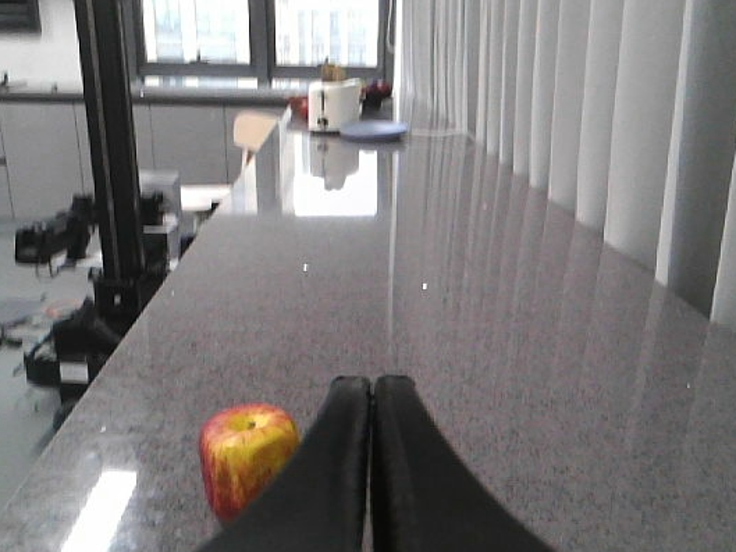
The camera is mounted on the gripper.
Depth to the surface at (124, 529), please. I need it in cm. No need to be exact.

about 45cm

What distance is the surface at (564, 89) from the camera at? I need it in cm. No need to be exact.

about 120cm

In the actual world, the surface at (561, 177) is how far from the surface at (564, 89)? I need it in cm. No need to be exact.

about 15cm

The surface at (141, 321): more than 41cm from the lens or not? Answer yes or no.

yes

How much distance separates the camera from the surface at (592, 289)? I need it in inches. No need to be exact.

about 33in

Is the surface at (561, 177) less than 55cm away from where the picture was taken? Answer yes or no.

no

